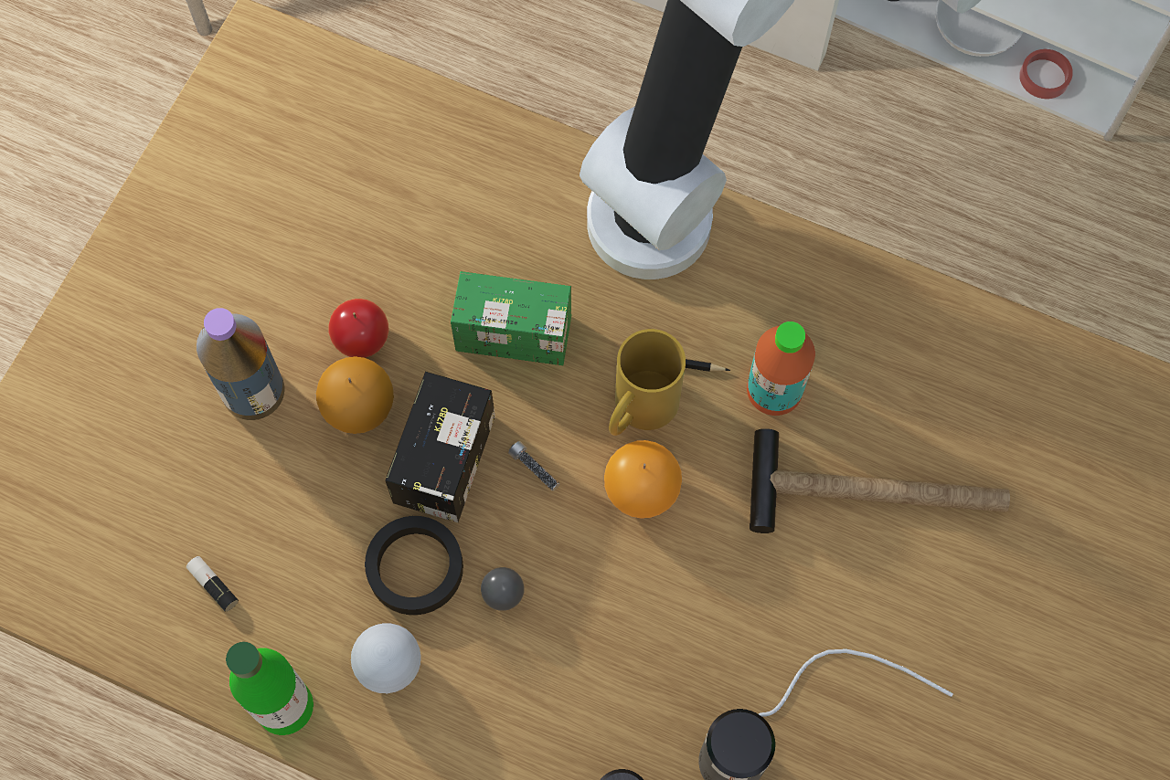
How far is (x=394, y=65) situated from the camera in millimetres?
2017

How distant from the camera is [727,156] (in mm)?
3044

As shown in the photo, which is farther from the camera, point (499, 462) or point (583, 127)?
point (583, 127)

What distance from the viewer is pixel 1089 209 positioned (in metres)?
3.006

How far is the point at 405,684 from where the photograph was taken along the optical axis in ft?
5.594

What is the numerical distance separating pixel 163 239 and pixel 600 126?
128.3 cm

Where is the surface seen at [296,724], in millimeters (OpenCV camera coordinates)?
(-292, 339, 1704)

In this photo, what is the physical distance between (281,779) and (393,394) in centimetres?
105.0

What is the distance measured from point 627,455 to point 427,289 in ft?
1.061

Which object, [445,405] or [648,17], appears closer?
[445,405]

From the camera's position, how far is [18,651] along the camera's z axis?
2711mm

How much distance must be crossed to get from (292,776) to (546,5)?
4.851 ft

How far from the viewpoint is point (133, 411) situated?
1.855 meters

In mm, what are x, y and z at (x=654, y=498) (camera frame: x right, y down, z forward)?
(73, 113, 1753)

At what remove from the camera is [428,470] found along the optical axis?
5.726 feet

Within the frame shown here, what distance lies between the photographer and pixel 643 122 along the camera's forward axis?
172.2 cm

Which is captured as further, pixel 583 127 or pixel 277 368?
pixel 583 127
